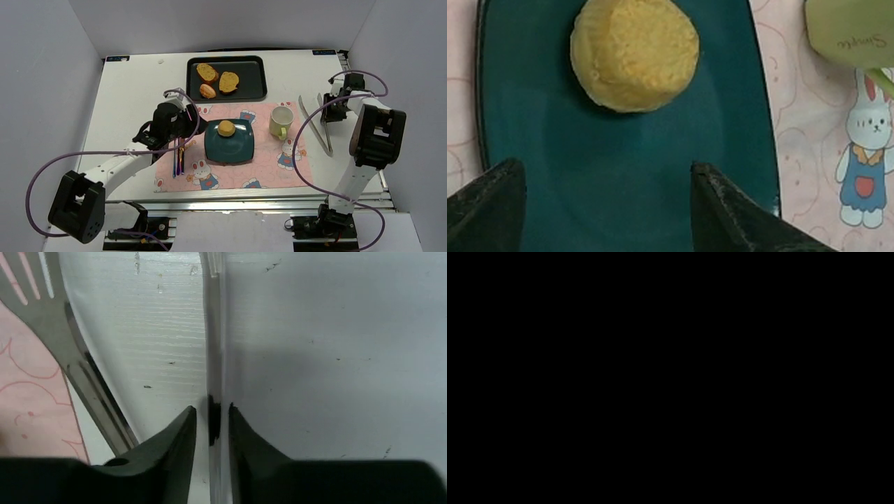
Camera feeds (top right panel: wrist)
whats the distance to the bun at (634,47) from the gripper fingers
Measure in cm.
About 10.9cm
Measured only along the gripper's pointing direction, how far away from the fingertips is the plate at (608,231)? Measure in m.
About 0.044m
